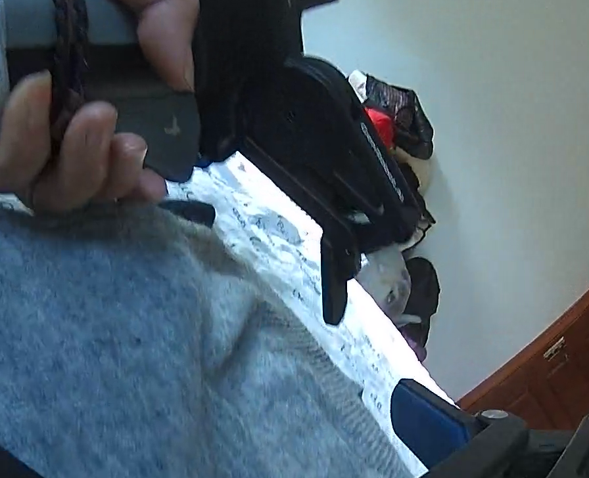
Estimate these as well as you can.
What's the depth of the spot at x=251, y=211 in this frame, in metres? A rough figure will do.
Estimated at 0.49 m.
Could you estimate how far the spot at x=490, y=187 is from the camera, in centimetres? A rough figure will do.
It's roughly 241 cm from the lens.
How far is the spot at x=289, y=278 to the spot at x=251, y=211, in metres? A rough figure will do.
My estimate is 0.09 m.
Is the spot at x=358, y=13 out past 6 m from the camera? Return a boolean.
False
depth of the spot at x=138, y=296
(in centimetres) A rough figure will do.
That's 16 cm.
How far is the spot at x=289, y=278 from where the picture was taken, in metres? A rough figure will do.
Around 0.43 m.
